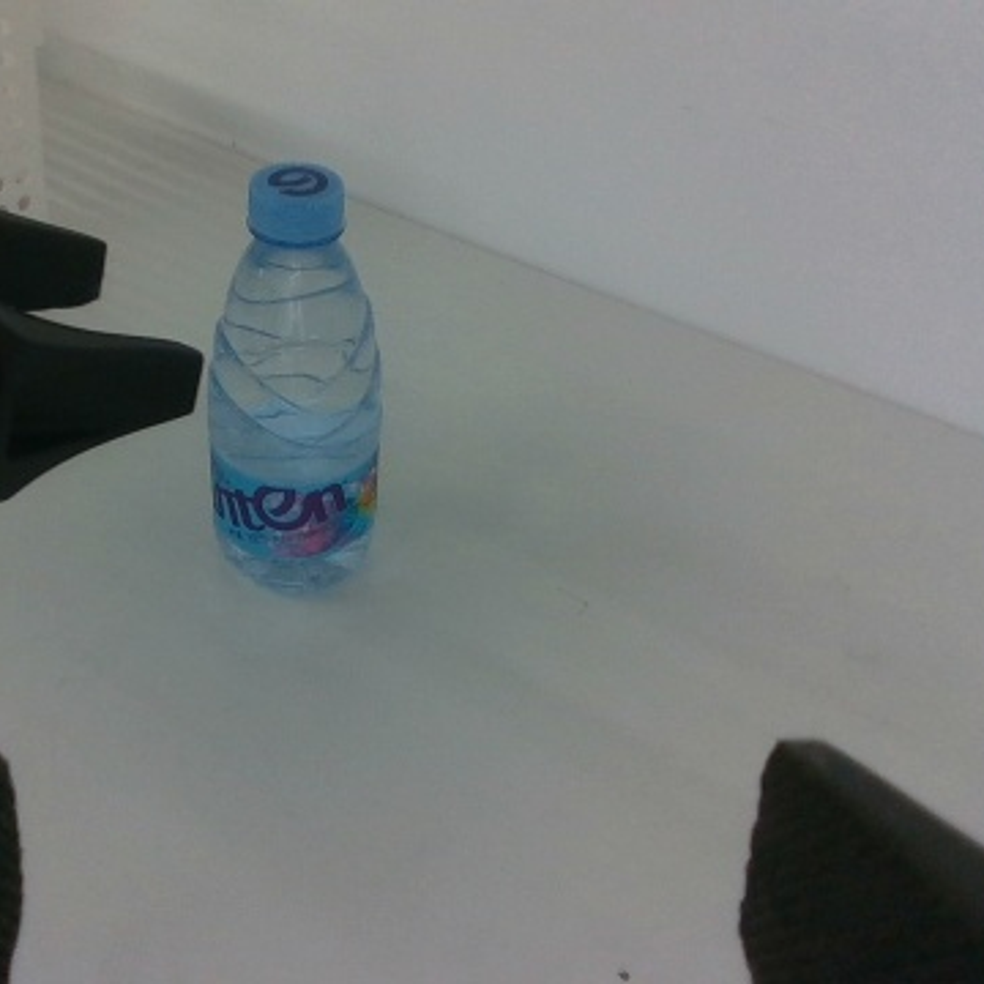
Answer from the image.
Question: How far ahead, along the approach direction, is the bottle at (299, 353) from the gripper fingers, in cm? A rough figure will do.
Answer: 31 centimetres from the fingertips.

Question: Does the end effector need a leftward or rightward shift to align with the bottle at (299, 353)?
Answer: Hmm, left.

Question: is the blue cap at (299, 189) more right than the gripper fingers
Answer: no

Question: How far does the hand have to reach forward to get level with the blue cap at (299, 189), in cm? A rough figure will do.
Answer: It's 31 centimetres.

